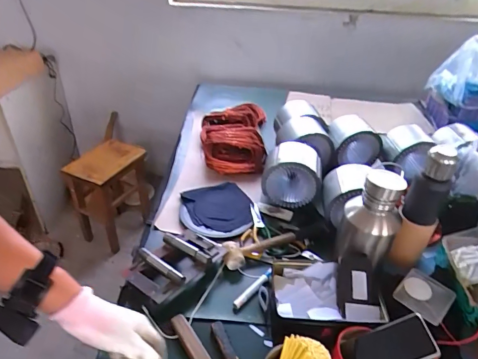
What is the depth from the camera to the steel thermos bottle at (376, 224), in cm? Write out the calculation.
Opposite edges: (398, 174), (372, 266)
True size parallel to the image plane ≈ 20.4 cm
Apparent size = √((398 − 372)² + (266 − 174)²) = 96 px
Focal length ≈ 380 px
Depth = focal length × true size / apparent size = 380 × 20.4 / 96 = 80.7 cm
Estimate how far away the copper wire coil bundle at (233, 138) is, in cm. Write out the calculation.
Opposite edges: (240, 104), (240, 174)
True size parallel to the image plane ≈ 23.9 cm
Apparent size = 174 − 104 = 70 px
Depth = focal length × true size / apparent size = 380 × 23.9 / 70 = 129.7 cm
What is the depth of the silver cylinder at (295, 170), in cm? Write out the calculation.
Opposite edges: (291, 141), (291, 208)
True size parallel to the image plane ≈ 18.4 cm
Apparent size = 208 − 141 = 67 px
Depth = focal length × true size / apparent size = 380 × 18.4 / 67 = 104.4 cm
